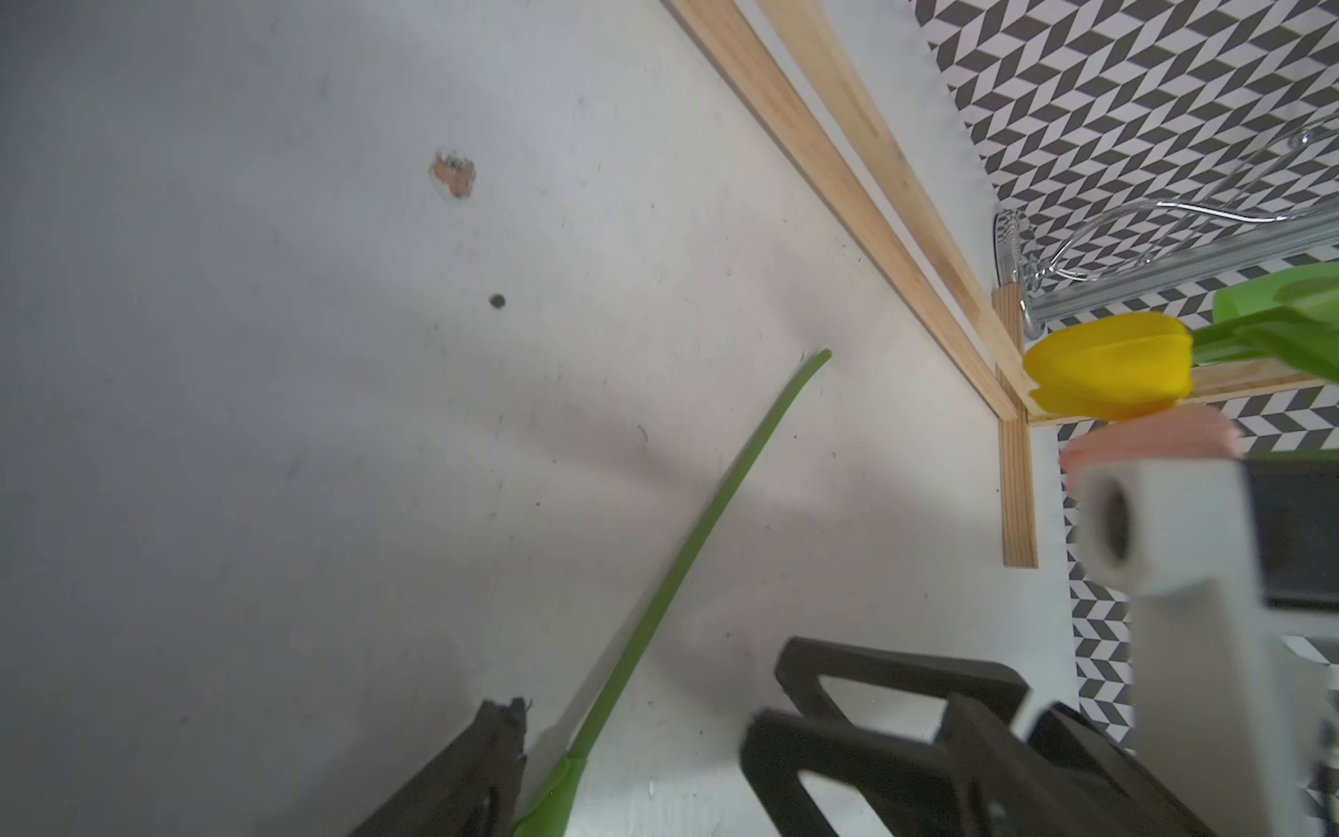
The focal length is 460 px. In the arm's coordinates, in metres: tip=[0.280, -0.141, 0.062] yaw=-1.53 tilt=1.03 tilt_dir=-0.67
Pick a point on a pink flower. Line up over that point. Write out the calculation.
Pink flower: at (1152, 439)
Where the gripper would land: (583, 677)
Offset right in the image ≈ 0.094 m
Offset up in the image ≈ 0.059 m
Image right, in the arm's axes = (cos(yaw), sin(yaw)) = (cos(-1.53), sin(-1.53)) = (0.041, -0.999)
Image up, in the arm's axes = (-sin(yaw), cos(yaw)) = (0.999, 0.041)
Move = offset right × image right + offset up × image up = 0.094 × (0.041, -0.999) + 0.059 × (0.999, 0.041) = (0.063, -0.091) m
New position = tip + move = (0.280, -0.141) + (0.063, -0.091) = (0.343, -0.232) m
Distance to move = √(0.063² + (-0.091)²) = 0.111 m
Lined up before the move (within 0.02 m)? 0.111 ≥ 0.02, so no
